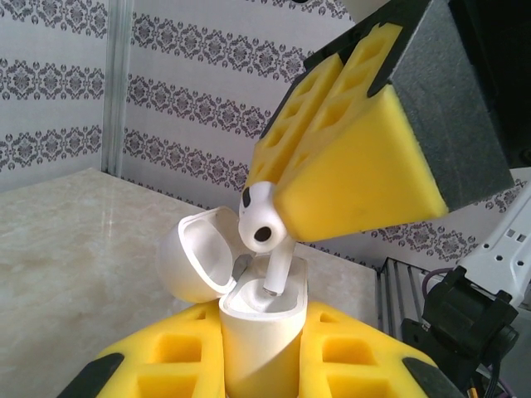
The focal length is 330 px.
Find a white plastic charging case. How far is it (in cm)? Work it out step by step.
Location: (191, 277)
Endpoints: (185, 217), (221, 296)
Apparent size = √((221 - 185)² + (296 - 217)²) = 87 px
Real size ≈ 2.1 cm
Depth = focal length · real size / apparent size = 330 · 2.1 / 87 = 8.0 cm
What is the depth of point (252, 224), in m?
0.08
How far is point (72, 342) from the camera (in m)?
0.35
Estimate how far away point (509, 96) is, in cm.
9.8
